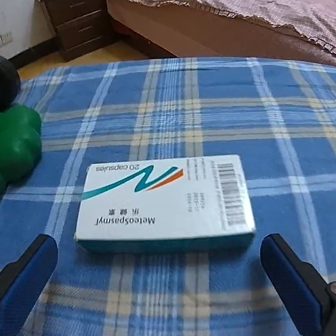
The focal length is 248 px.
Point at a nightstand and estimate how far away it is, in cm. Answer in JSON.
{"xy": [76, 19], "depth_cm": 137.2}
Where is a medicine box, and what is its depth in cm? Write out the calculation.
Pixel: (165, 203)
Opposite edges: (78, 211), (249, 200)
Size in the image = sqrt((249 - 78)**2 + (211 - 200)**2) = 171 px
True size ~ 8.8 cm
Distance = focal length * true size / size in the image = 248 * 8.8 / 171 = 12.8 cm
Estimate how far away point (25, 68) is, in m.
1.650
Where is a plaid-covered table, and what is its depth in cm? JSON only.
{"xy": [297, 111], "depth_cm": 18.1}
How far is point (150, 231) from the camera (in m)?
0.113
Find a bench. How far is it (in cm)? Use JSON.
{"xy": [318, 136], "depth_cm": 16.2}
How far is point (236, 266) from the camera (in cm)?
11.5
